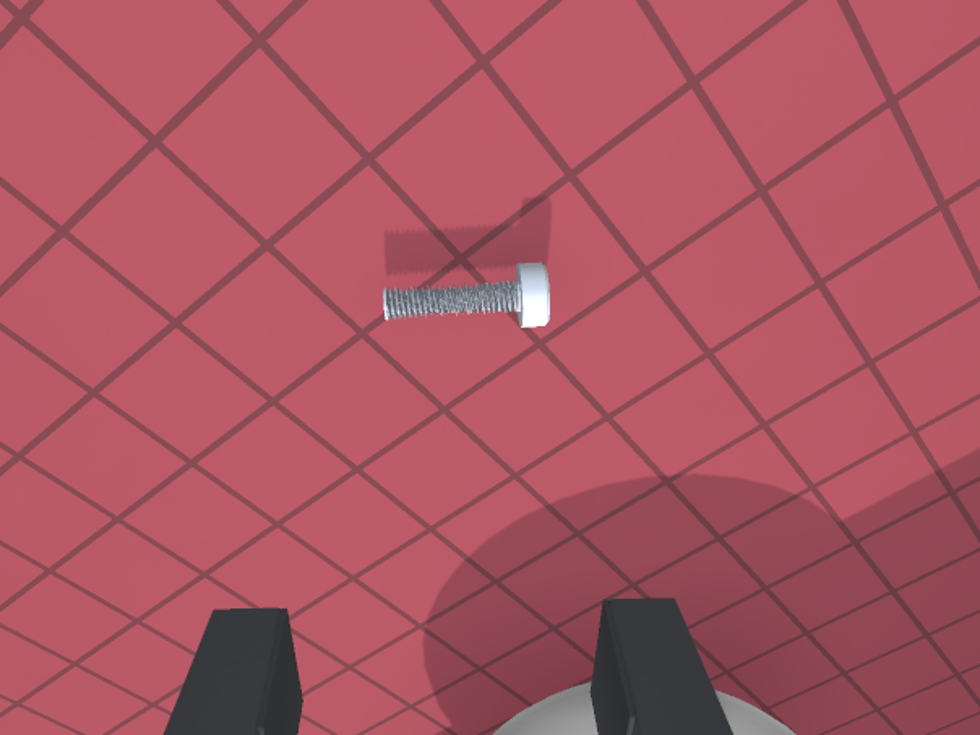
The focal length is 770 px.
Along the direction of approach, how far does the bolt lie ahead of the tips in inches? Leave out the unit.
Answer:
3.6
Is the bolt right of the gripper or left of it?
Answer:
right
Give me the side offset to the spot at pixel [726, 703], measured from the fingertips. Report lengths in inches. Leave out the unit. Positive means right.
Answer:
3.5
